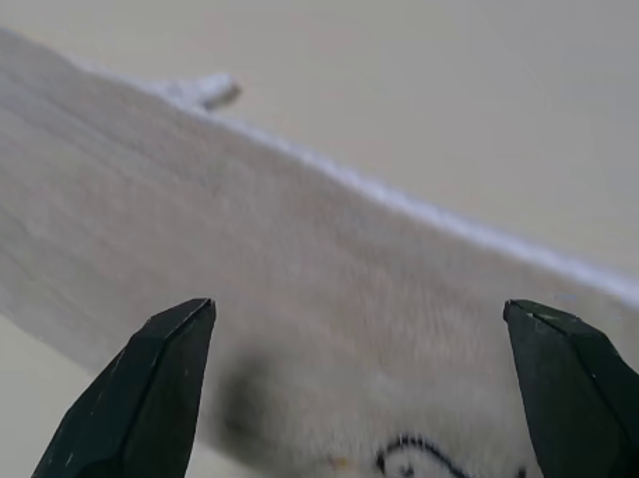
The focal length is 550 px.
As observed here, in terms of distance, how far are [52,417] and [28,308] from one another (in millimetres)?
39

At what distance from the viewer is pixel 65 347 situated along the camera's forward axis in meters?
0.171

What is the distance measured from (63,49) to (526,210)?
23.0cm

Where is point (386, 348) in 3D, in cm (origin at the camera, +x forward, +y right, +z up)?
(16.4, 2.0, -3.3)

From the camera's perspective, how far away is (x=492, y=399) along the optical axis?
153 millimetres

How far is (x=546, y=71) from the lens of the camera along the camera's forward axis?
243 millimetres

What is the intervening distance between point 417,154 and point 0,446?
0.174 metres

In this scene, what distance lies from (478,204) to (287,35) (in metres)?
0.132

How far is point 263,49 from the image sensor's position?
0.264m

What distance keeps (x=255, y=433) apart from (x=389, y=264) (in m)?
0.069

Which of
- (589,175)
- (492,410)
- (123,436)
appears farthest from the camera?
(589,175)

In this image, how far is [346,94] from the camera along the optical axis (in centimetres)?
24.1

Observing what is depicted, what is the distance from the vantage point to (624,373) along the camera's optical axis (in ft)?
0.286

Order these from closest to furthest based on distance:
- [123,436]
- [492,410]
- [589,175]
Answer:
[123,436] → [492,410] → [589,175]

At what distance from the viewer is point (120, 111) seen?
0.756 feet

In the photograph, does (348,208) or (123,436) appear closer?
(123,436)

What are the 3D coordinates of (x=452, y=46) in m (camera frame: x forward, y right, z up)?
(0.258, 0.060, 0.087)

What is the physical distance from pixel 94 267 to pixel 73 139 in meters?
0.066

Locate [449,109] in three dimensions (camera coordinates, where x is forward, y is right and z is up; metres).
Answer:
(0.232, 0.053, 0.053)

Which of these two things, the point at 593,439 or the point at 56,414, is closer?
the point at 593,439

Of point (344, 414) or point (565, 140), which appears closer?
point (344, 414)

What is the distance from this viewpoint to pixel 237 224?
19.2cm

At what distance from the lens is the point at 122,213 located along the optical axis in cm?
19.7
